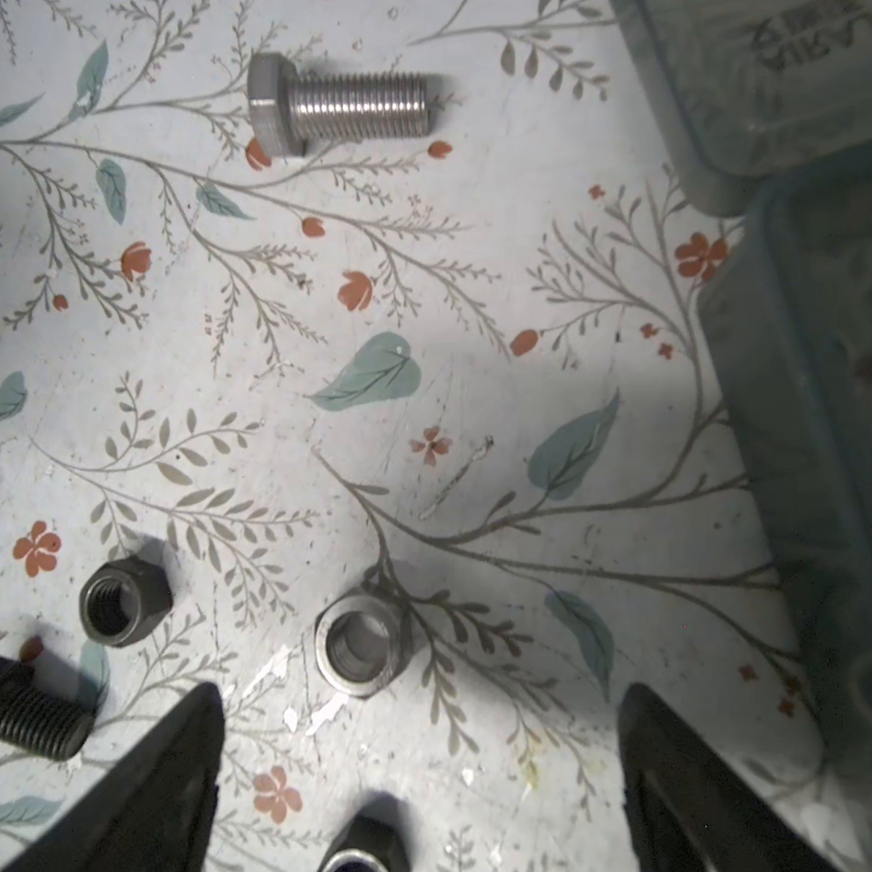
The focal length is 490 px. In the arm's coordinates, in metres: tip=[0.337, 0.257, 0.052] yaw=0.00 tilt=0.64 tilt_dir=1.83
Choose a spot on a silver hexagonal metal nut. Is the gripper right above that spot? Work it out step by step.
Silver hexagonal metal nut: pixel (356, 644)
Where the gripper would land: (444, 648)
Gap right in the picture ≈ -0.024 m
Gap up in the picture ≈ 0.001 m
Picture right, in the arm's axes = (cos(yaw), sin(yaw)) = (cos(0.00), sin(0.00)) = (1.000, 0.000)
Picture up, in the arm's axes = (-sin(yaw), cos(yaw)) = (0.000, 1.000)
Move = gap right × picture right + gap up × picture up = -0.024 × (1.000, 0.000) + 0.001 × (0.000, 1.000) = (-0.024, 0.001) m
Goal = tip + move = (0.337, 0.257) + (-0.024, 0.001) = (0.313, 0.258) m
Length of the move = √((-0.024)² + 0.001²) = 0.024 m
Lined up (within 0.02 m)? 0.024 ≥ 0.02, so no
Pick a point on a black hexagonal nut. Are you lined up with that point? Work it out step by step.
Black hexagonal nut: pixel (363, 850)
Where the gripper would land: (444, 648)
Gap right in the picture ≈ -0.020 m
Gap up in the picture ≈ -0.044 m
Picture right, in the arm's axes = (cos(yaw), sin(yaw)) = (cos(0.00), sin(0.00)) = (1.000, 0.000)
Picture up, in the arm's axes = (-sin(yaw), cos(yaw)) = (0.000, 1.000)
Move = gap right × picture right + gap up × picture up = -0.020 × (1.000, 0.000) + (-0.044) × (0.000, 1.000) = (-0.020, -0.044) m
Goal = tip + move = (0.337, 0.257) + (-0.020, -0.044) = (0.317, 0.213) m
Length of the move = √((-0.020)² + (-0.044)²) = 0.048 m
Lined up (within 0.02 m)? 0.048 ≥ 0.02, so no
